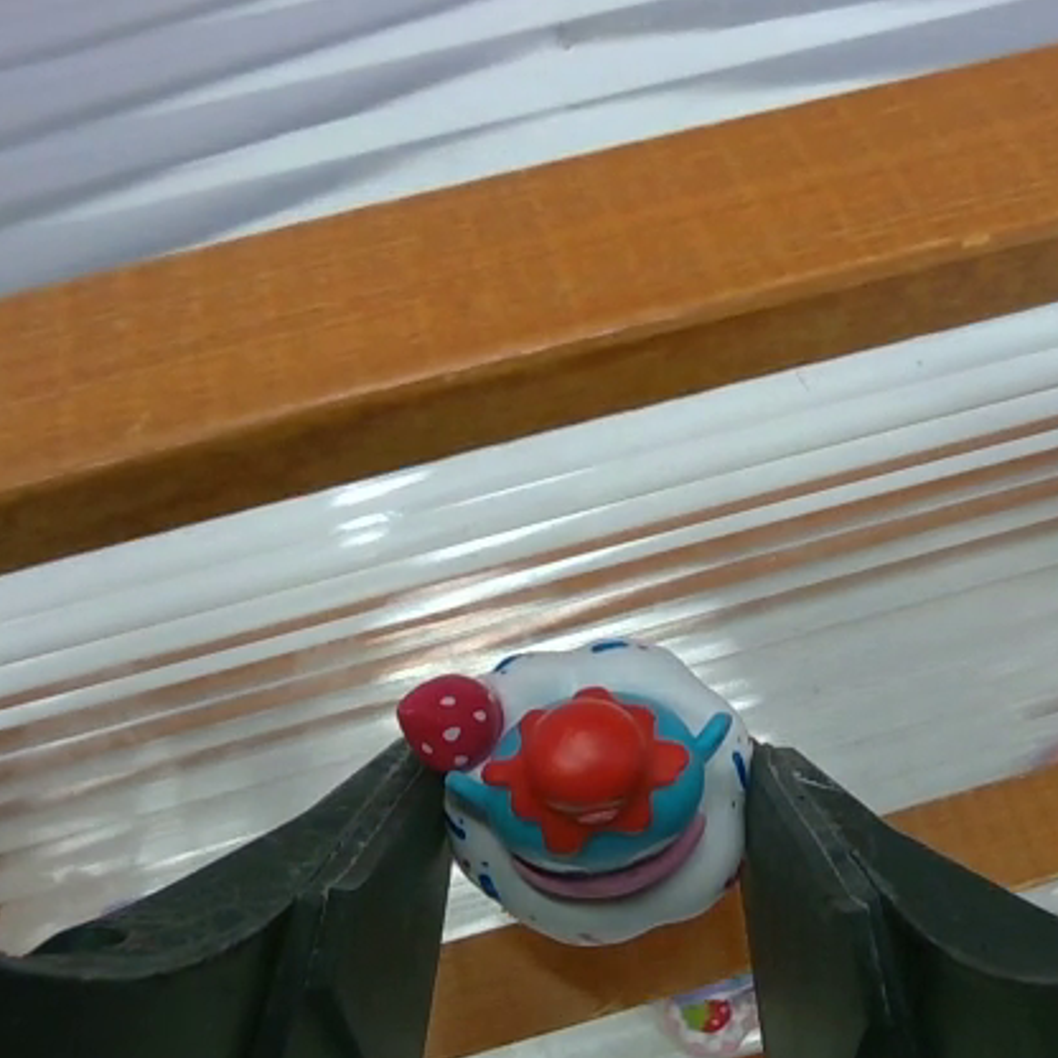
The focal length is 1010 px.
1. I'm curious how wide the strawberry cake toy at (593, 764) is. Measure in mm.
41 mm.
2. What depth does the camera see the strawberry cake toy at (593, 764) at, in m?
0.108 m.
